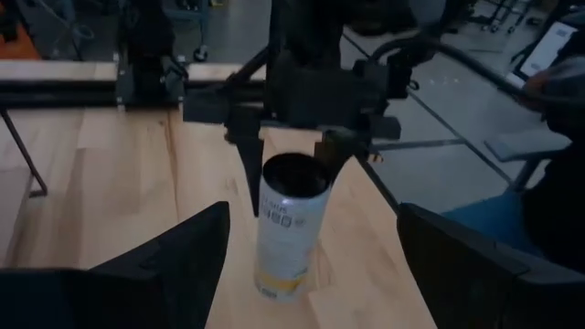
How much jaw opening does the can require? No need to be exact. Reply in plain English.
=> Looks like 52 mm.
